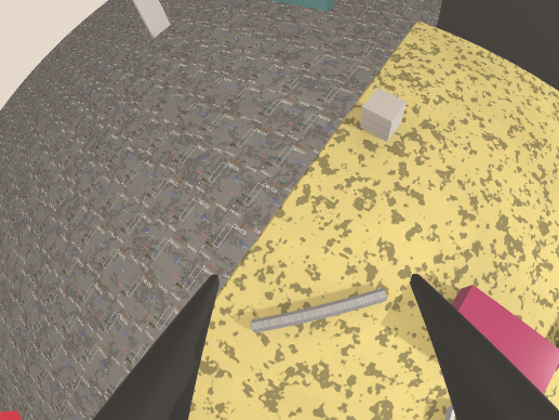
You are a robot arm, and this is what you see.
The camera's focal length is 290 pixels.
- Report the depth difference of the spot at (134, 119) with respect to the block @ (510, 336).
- 1.41 m
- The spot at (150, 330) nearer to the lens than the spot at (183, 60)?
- yes
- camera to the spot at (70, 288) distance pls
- 1.17 m
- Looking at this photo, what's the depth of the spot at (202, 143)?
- 1.34 m
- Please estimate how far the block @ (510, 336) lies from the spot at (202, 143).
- 1.38 m
